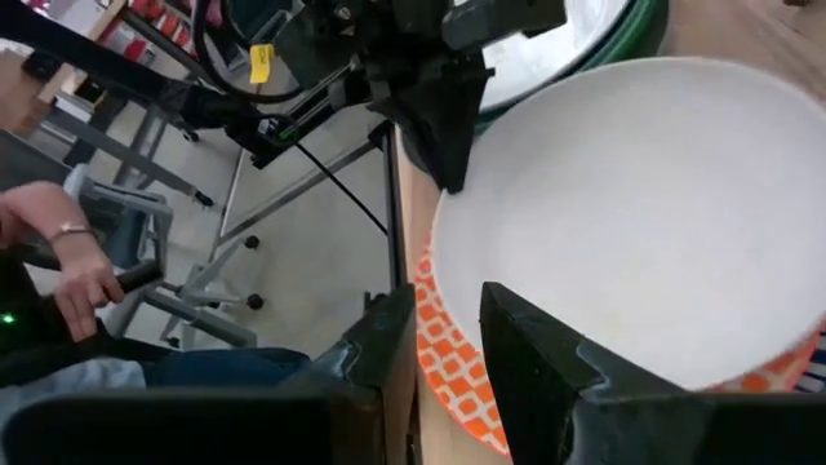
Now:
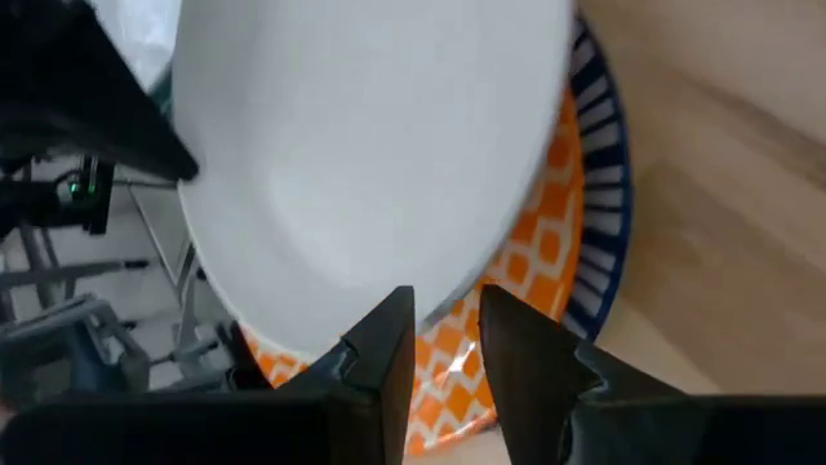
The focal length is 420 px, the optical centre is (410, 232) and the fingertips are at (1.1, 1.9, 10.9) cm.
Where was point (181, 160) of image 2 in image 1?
[456, 178]
